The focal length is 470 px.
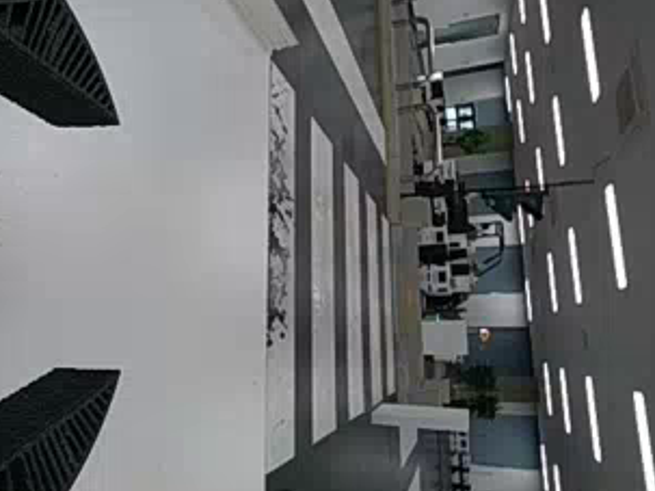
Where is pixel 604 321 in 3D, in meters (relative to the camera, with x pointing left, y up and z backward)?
(-3.672, -1.014, -6.590)

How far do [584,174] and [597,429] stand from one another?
12.404 feet

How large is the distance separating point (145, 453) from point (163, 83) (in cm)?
31.7

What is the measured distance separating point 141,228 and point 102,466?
178mm

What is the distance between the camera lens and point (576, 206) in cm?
774.3

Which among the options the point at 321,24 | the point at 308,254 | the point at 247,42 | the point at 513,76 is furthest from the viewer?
the point at 513,76

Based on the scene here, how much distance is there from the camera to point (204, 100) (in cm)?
48.3

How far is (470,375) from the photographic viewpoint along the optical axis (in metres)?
13.539

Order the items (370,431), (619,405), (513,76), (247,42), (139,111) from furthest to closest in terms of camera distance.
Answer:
(513,76)
(619,405)
(370,431)
(247,42)
(139,111)

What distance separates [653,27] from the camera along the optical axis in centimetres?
446.5

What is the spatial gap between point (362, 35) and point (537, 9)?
19.081ft

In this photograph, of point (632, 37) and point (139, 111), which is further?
point (632, 37)

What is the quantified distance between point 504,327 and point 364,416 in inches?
400.32

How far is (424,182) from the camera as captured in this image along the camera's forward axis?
702.3 cm

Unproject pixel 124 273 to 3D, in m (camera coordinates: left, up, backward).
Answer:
(0.157, -0.022, -0.348)

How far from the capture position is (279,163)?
274.1cm

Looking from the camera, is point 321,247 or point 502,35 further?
point 502,35

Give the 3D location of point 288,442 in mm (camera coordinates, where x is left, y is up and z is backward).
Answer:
(221, -1088, -2581)

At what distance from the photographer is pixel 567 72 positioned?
7.683 meters

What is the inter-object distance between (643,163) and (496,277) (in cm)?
898.4

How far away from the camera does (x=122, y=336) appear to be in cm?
34.1

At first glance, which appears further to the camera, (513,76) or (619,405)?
(513,76)

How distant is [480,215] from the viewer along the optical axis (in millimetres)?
12559
